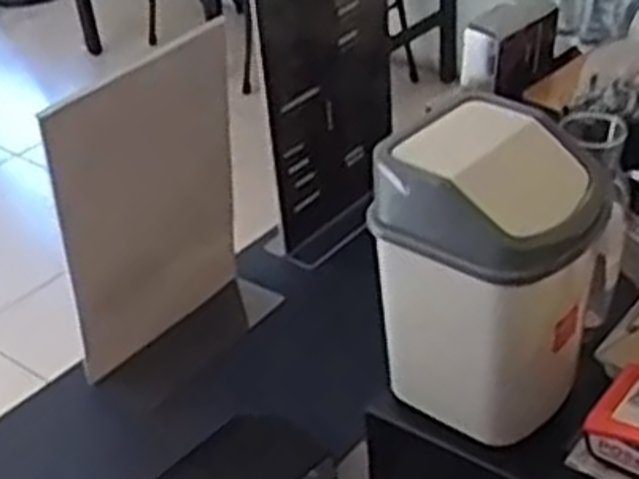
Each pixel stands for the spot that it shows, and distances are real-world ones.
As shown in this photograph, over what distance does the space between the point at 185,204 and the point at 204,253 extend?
66 millimetres

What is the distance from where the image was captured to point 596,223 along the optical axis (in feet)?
2.265

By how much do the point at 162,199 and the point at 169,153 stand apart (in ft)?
0.148

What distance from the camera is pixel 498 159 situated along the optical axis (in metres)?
0.736

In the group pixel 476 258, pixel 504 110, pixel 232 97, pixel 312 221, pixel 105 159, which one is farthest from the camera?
pixel 312 221

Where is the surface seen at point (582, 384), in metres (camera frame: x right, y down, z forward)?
(0.212, 0.115, 0.785)

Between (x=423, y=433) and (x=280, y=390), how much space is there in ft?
0.920

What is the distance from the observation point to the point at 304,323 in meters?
1.038

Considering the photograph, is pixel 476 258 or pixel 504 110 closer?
pixel 476 258

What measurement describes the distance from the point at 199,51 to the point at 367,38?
32.3 centimetres

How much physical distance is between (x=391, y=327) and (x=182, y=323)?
1.117ft

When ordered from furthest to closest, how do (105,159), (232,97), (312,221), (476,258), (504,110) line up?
(312,221), (232,97), (105,159), (504,110), (476,258)

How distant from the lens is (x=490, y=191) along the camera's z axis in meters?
0.755

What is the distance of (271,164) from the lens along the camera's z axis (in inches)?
41.66

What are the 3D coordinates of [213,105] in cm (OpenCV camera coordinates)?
(-9.5, -12.0, 95.8)

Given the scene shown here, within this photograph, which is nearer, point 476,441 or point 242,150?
point 476,441

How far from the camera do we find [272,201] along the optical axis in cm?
108.0

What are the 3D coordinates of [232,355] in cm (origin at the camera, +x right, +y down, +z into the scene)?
(-8.7, 11.9, 102.8)

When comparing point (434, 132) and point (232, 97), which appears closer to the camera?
point (434, 132)

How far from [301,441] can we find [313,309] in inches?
8.62

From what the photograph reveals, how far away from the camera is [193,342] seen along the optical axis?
3.363ft

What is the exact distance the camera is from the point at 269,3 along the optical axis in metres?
1.403

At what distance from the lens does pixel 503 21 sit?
1156 millimetres
